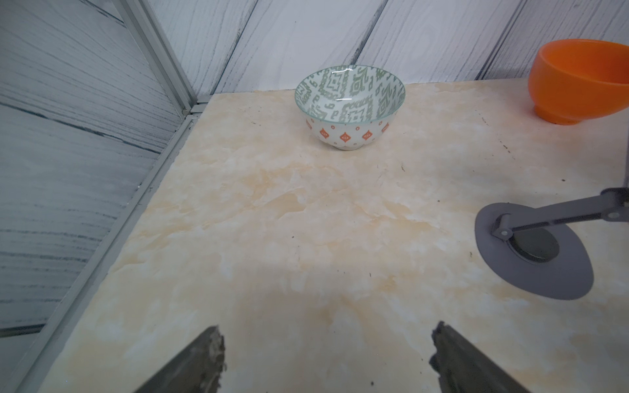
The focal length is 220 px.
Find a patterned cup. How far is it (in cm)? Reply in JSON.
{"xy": [348, 99], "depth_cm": 30.1}
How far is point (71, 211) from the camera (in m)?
0.236
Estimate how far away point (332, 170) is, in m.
0.250
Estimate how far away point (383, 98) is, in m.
0.274
